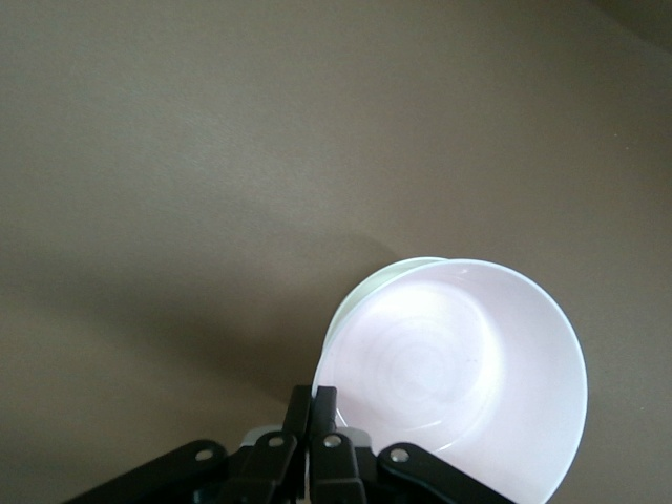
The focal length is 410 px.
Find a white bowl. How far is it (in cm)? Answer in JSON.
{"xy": [456, 361], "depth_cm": 19.5}
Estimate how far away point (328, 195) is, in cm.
25.9
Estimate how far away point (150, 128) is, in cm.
23.5
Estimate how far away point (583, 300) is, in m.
0.303
